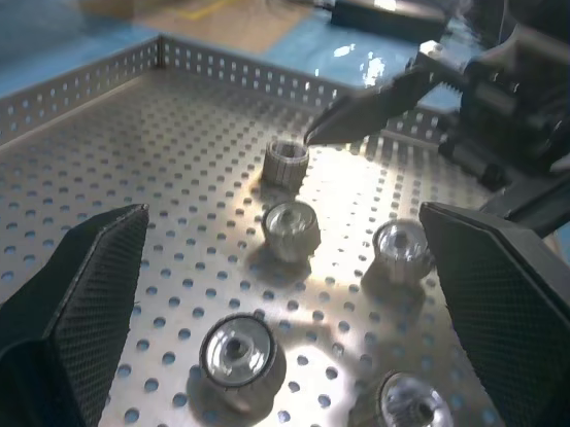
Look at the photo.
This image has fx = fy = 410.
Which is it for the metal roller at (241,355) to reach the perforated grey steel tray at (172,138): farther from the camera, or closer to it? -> farther
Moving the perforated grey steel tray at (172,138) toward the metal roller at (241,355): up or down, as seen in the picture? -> down
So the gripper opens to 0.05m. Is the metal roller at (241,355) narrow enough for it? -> yep
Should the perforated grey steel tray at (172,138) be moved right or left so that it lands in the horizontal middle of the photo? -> right
